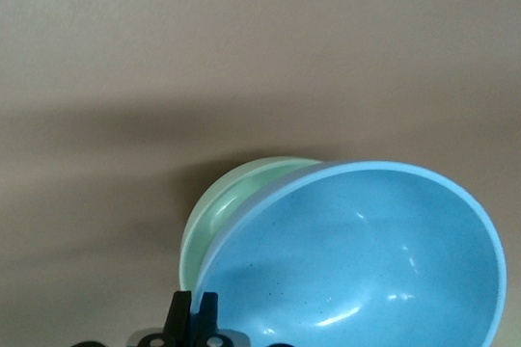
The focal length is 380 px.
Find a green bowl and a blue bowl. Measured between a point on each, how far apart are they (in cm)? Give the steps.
Green bowl: at (239, 183), depth ≈ 21.6 cm
Blue bowl: at (366, 265), depth ≈ 17.8 cm
Gap in the image plane ≈ 7.0 cm
Depth gap = 21.6 − 17.8 = 3.8 cm
Total distance = √(gap in the image plane² + depth gap²) = √(7.0² + 3.8²) = 8.0 cm
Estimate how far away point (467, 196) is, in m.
0.148
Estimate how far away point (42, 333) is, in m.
0.272
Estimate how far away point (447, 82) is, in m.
0.302
